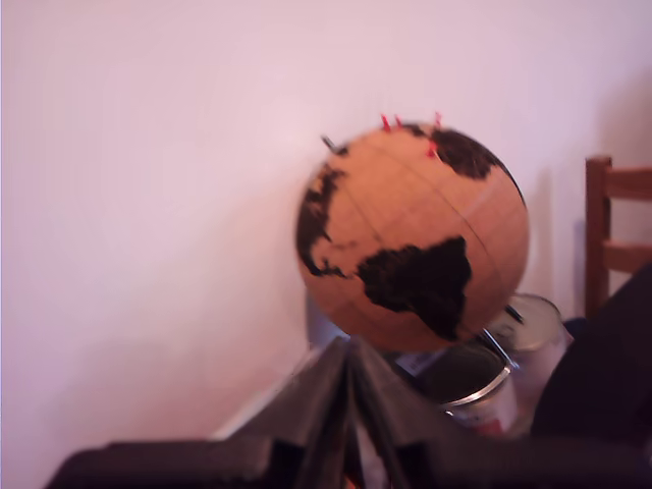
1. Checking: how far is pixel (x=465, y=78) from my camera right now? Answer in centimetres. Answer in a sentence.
The camera sees pixel (x=465, y=78) at a depth of 67.3 centimetres.
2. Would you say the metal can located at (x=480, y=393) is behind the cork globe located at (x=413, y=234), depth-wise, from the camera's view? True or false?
true
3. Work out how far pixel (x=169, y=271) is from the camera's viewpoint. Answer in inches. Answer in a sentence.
The distance between the lens and pixel (x=169, y=271) is 20.2 inches.
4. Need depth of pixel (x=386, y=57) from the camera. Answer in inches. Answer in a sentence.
From the lens, pixel (x=386, y=57) is about 23.4 inches away.
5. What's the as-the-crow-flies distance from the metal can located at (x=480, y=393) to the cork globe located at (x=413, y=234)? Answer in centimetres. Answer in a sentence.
The straight-line distance between the metal can located at (x=480, y=393) and the cork globe located at (x=413, y=234) is 24.4 centimetres.
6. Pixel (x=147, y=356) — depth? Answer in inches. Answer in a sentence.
The z-distance from the camera to pixel (x=147, y=356) is 20.6 inches.
